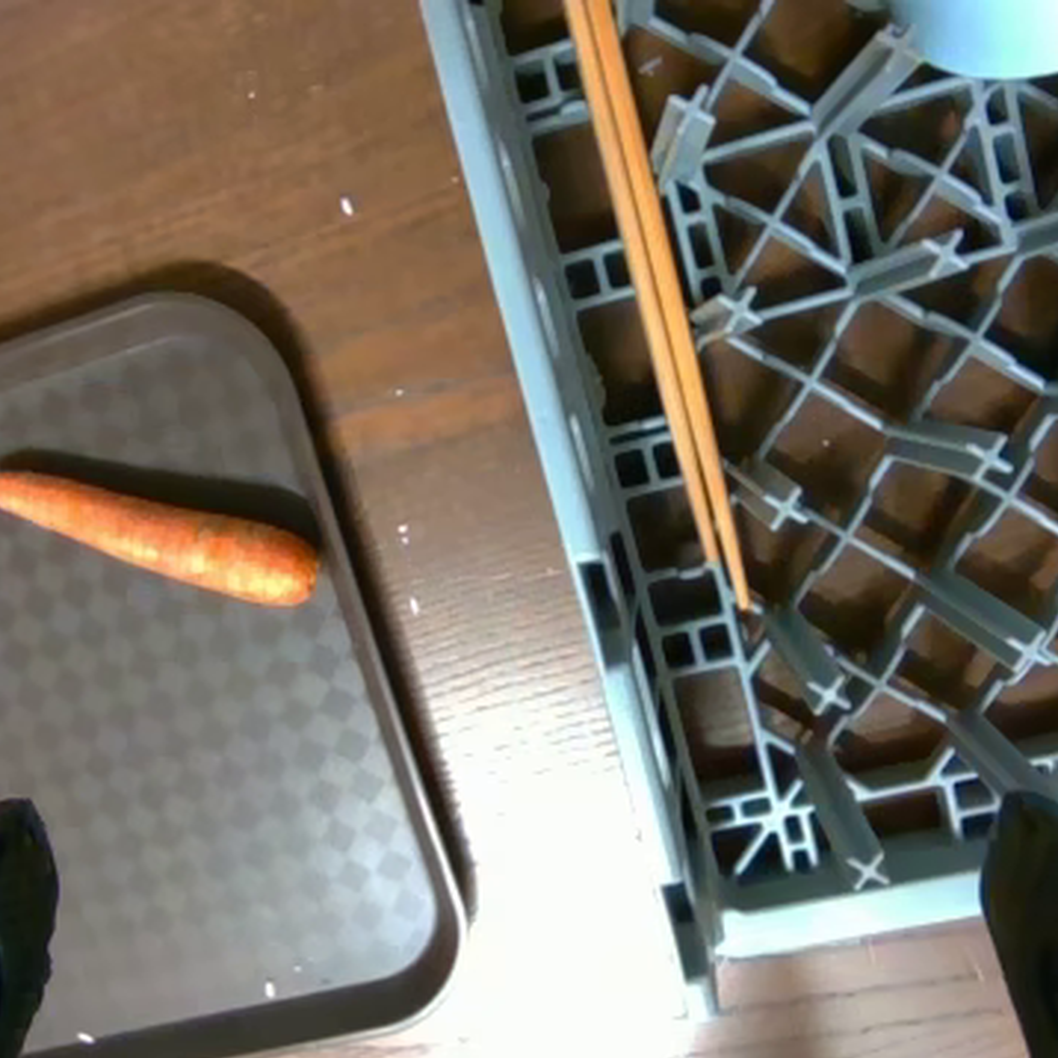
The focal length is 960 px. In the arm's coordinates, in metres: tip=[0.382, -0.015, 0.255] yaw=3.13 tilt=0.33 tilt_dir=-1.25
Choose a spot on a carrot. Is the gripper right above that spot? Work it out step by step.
Carrot: pixel (231, 557)
Going straight down, the gripper lands at: (567, 585)
Error right in the image: about -0.125 m
Error up in the image: about -0.006 m (as if seen from straight overhead; perspective puts the point's pixel above the landing spot)
Image right, in the arm's axes = (cos(yaw), sin(yaw)) = (cos(3.13), sin(3.13)) = (-1.000, 0.012)
Image up, in the arm's axes = (-sin(yaw), cos(yaw)) = (-0.012, -1.000)
Move = error right * image right + error up * image up = -0.125 * (-1.000, 0.012) + (-0.006) * (-0.012, -1.000) = (0.125, 0.005) m
Target = tip + move = (0.382, -0.015) + (0.125, 0.005) = (0.507, -0.010) m
Length of the move = sqrt(0.125^2 + 0.005^2) = 0.125 m
Lined up (within 0.02 m)? 0.125 >= 0.02, so no
